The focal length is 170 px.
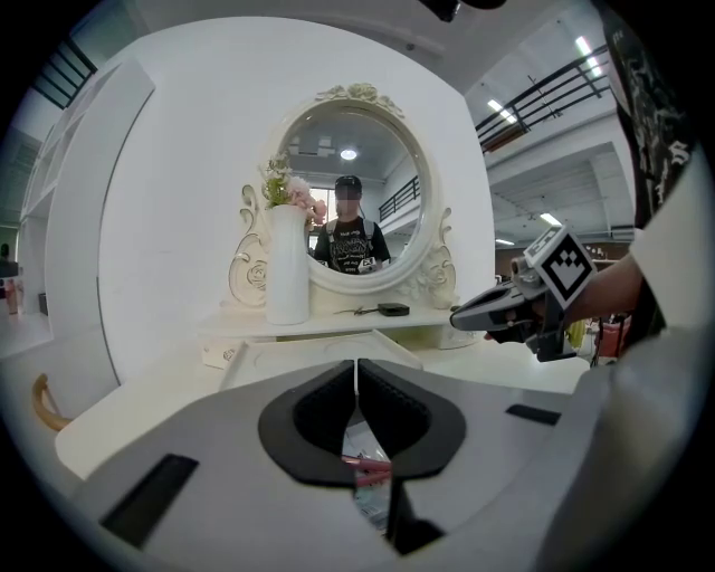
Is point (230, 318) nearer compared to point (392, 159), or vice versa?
point (230, 318)

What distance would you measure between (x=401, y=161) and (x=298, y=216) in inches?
16.95

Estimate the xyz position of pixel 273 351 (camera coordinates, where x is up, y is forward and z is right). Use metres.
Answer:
(-0.107, 0.234, -0.127)

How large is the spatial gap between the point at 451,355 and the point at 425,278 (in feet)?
0.765

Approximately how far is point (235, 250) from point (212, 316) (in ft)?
0.556

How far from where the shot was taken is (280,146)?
0.359 m

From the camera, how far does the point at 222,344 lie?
0.847 ft

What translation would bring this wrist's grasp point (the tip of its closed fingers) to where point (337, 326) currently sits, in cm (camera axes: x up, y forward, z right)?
(-3.7, 22.3, -4.4)

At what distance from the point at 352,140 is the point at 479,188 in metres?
0.574

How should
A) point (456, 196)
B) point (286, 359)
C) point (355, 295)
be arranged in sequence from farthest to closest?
point (456, 196) > point (355, 295) > point (286, 359)

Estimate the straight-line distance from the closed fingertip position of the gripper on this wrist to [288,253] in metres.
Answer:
0.268

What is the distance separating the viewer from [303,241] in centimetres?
33.8

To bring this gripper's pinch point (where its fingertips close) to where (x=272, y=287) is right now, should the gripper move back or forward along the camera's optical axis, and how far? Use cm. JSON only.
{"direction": "forward", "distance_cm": 20.1}

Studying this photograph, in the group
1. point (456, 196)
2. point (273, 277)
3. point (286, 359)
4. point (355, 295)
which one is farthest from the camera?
point (456, 196)

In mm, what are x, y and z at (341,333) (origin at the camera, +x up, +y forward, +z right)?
(-105, 334, -30)

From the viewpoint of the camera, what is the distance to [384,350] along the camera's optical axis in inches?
9.94

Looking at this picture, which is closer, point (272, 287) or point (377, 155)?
point (272, 287)

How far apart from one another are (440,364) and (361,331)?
0.197m

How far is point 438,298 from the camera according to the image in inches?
19.51

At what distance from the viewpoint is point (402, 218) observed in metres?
0.508

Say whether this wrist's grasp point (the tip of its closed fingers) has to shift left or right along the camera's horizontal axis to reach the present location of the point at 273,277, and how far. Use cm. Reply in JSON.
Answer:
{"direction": "left", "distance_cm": 17.0}

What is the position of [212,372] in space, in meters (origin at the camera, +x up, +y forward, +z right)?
(-0.179, 0.248, -0.282)

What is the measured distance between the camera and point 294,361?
0.213 m

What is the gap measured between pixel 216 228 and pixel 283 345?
1.169 ft

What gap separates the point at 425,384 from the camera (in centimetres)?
6.7

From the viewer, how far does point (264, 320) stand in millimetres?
334
